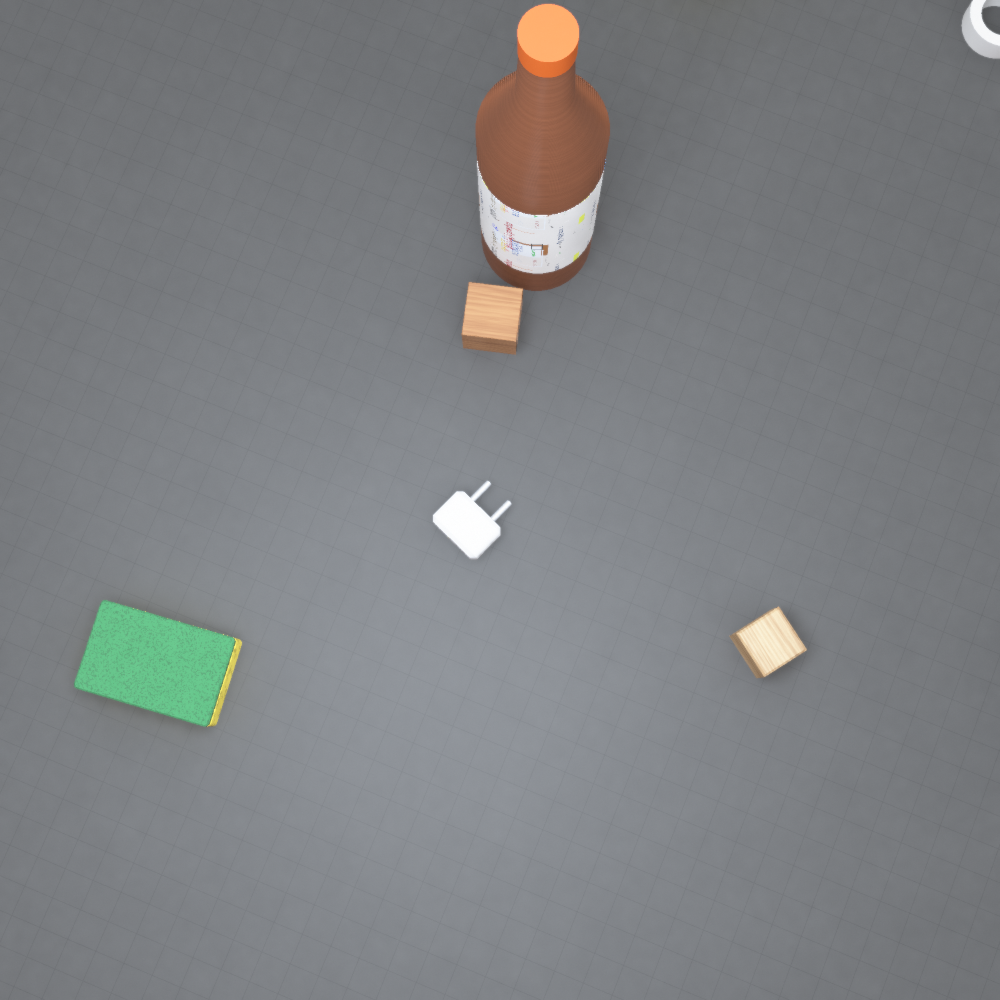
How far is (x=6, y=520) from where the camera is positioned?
0.96 m

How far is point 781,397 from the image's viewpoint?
974 millimetres

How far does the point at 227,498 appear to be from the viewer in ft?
3.17

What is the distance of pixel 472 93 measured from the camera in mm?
1008

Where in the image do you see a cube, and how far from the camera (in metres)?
[492, 318], 0.946 metres

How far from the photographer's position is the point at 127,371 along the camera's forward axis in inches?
38.55

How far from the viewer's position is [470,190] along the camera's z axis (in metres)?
1.00

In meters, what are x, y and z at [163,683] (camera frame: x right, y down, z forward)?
(-0.216, 0.118, 0.919)

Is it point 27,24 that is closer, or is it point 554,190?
point 554,190

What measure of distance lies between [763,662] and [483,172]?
354mm

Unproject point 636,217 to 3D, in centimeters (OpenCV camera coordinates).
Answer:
(9.5, -19.6, 99.3)

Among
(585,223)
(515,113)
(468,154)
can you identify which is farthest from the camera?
(468,154)

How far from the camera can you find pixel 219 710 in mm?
938

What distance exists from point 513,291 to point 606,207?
0.10 meters

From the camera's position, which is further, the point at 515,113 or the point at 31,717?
the point at 31,717

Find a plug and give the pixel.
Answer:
(469, 522)

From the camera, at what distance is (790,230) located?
99.1 centimetres

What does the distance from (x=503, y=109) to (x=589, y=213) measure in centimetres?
12.3

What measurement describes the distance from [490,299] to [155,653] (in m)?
0.32
